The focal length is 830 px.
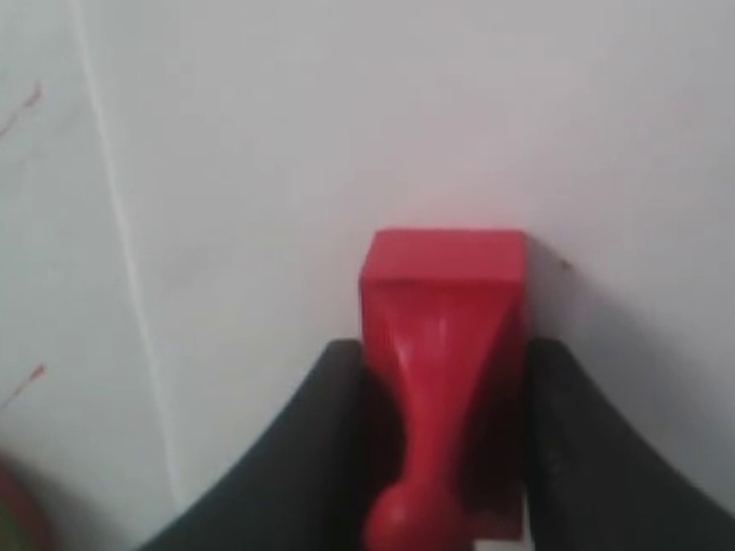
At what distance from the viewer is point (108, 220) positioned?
12.8 centimetres

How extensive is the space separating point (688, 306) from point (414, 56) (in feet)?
0.17

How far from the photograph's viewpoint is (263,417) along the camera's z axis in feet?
0.45

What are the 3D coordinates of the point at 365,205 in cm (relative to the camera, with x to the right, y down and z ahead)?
(0.0, -1.0, 11.9)

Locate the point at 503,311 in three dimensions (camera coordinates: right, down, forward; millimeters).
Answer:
(16, 4, 97)

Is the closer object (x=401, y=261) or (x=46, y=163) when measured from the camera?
(x=401, y=261)

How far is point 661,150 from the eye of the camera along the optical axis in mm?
108

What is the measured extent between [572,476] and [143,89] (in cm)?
7.9

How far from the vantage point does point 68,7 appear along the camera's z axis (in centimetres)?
11.7

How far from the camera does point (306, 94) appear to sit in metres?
0.12

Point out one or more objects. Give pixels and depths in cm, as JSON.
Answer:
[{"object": "small red plastic T-shaped stamp", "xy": [439, 333], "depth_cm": 9.7}, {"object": "thin white rectangular paper sheet", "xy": [486, 47], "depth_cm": 10.8}]

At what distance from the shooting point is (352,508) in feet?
0.36

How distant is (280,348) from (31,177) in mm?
45

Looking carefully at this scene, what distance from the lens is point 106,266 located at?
0.13 m

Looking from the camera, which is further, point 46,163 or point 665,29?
point 46,163

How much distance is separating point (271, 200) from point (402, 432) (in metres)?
0.04

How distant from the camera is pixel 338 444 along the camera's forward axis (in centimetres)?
10.4
